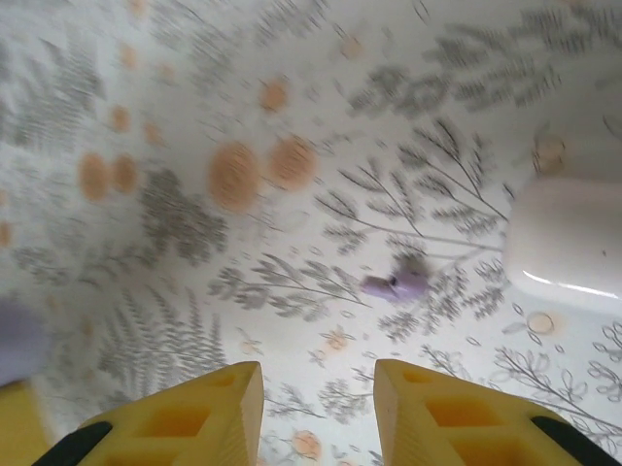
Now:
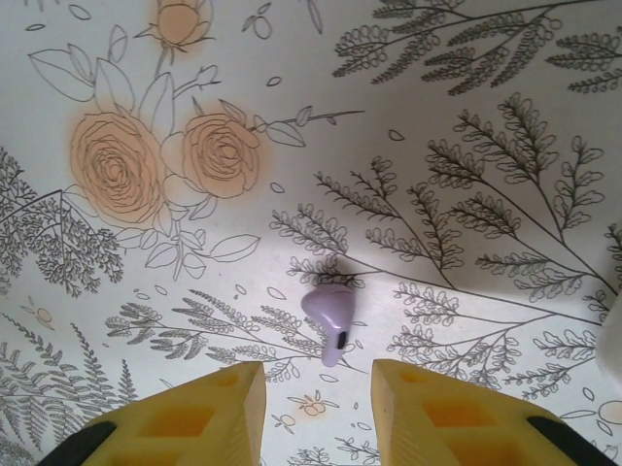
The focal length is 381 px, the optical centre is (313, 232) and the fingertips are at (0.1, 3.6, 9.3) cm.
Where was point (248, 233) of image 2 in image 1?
[300, 210]
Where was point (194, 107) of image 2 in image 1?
[278, 139]
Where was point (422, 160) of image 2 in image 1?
[396, 156]
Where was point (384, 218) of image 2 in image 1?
[377, 193]
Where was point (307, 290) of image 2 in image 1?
[334, 246]
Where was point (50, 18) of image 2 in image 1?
[211, 101]
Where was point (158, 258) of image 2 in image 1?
[248, 233]
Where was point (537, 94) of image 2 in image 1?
[451, 114]
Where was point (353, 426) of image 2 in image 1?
[364, 356]
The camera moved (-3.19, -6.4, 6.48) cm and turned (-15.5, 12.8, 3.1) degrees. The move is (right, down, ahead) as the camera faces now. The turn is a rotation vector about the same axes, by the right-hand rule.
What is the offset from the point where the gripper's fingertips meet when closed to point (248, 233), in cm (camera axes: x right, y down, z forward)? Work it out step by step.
Match in image 1: (300, 210)
Lens distortion: small
With the camera's turn undone = (300, 210) rotated by (15.5, -12.8, -3.1) degrees = (205, 102)
Parallax in y = 102 - 233 = -131 px
Pixels from centre = 102 - 232 = -130 px
Depth = (focal length * move down - pixels from centre * move ahead) / parallax = (381 * (-6.4) - (-130) * 6.48) / (-131) = (-2438.4 - (-842.4)) / (-131) = -1596 / (-131) = 12.2 cm
Right of the camera = (x - centre x) * depth / focal length = (248 - 313) * 12.2 / 381 = -2.1 cm
Down from the camera = (y - centre y) * depth / focal length = (233 - 232) * 12.2 / 381 = 0.0 cm
Offset = (right, down, depth) - fingertips = (-2.1, 0.0, 12.2) - (0.1, 3.6, 9.3) = (-2.2, -3.6, 2.9) cm
Between the fingers? no
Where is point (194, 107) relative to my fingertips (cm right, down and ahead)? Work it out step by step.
Match in image 1: (278, 139)
Lens distortion: small
With the camera's turn undone = (278, 139) rotated by (15.5, -12.8, -3.1) degrees = (170, 15)
Parallax in y = 15 - 107 = -92 px
Pixels from centre = 15 - 232 = -217 px
Depth = (focal length * move down - pixels from centre * move ahead) / parallax = (381 * (-6.4) - (-217) * 6.48) / (-92) = (-2438.4 - (-1406.16)) / (-92) = -1032.24 / (-92) = 11.2 cm
Right of the camera = (x - centre x) * depth / focal length = (194 - 313) * 11.2 / 381 = -3.5 cm
Down from the camera = (y - centre y) * depth / focal length = (107 - 232) * 11.2 / 381 = -3.7 cm
Offset = (right, down, depth) - fingertips = (-3.5, -3.7, 11.2) - (0.1, 3.6, 9.3) = (-3.6, -7.3, 1.9) cm
Between the fingers? no
